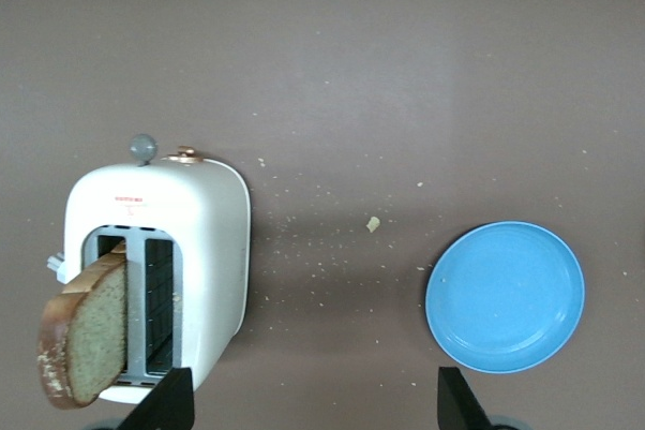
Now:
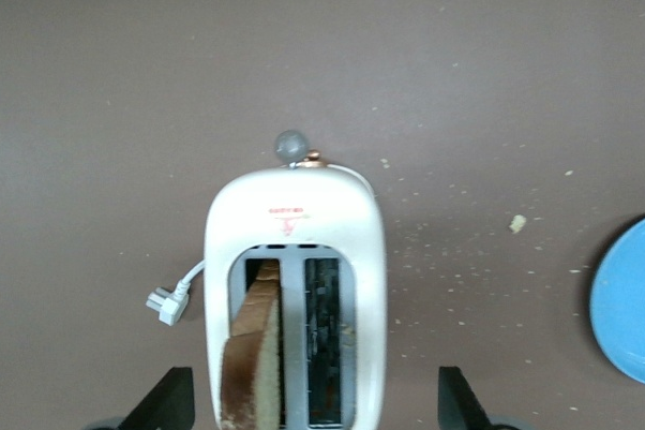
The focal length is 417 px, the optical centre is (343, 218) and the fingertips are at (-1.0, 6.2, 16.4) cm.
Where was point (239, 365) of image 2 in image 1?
[56, 314]
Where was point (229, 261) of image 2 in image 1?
[83, 235]
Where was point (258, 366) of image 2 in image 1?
[78, 317]
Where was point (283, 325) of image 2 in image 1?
[127, 290]
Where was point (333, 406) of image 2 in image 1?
[169, 359]
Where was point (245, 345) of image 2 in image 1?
[67, 301]
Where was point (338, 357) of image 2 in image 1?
[172, 319]
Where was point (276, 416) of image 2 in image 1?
[117, 362]
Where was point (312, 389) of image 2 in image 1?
[153, 344]
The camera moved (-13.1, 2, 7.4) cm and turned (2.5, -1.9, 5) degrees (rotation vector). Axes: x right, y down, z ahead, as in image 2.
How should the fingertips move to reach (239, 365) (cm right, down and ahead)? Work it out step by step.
Match in image 1: (56, 314)
Lens distortion: small
Corrected for the turn = (56, 314) rotated by (-2.5, 1.9, -5) degrees = (83, 355)
Disparity in x = 83 − 239 = -156 px
Pixels from centre = 83 − 343 = -260 px
Depth = (focal length × move right − pixels from centre × move ahead) / disparity = (417 × (-13.1) − (-260) × 7.4) / (-156) = (-5462.7 − (-1924)) / (-156) = -3538.7 / (-156) = 22.7 cm
Right of the camera = (x − centre x) × depth / focal length = (239 − 343) × 22.7 / 417 = -5.7 cm
Down from the camera = (y − centre y) × depth / focal length = (365 − 218) × 22.7 / 417 = 8.0 cm
From the fingertips = (right, down, depth) − fingertips = (-5.7, 8.0, 22.7) − (-1.0, 6.2, 16.4) = (-4.7, 1.8, 6.3) cm
Between the fingers? no
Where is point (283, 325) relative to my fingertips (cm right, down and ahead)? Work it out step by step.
Match in image 1: (127, 290)
Lens distortion: small
Corrected for the turn = (127, 290) rotated by (-2.5, 1.9, -5) degrees = (150, 325)
Disparity in x = 150 − 283 = -133 px
Pixels from centre = 150 − 343 = -193 px
Depth = (focal length × move right − pixels from centre × move ahead) / disparity = (417 × (-13.1) − (-193) × 7.4) / (-133) = (-5462.7 − (-1428.2)) / (-133) = -4034.5 / (-133) = 30.3 cm
Right of the camera = (x − centre x) × depth / focal length = (283 − 343) × 30.3 / 417 = -4.4 cm
Down from the camera = (y − centre y) × depth / focal length = (325 − 218) × 30.3 / 417 = 7.8 cm
From the fingertips = (right, down, depth) − fingertips = (-4.4, 7.8, 30.3) − (-1.0, 6.2, 16.4) = (-3.4, 1.6, 13.9) cm
Between the fingers? no
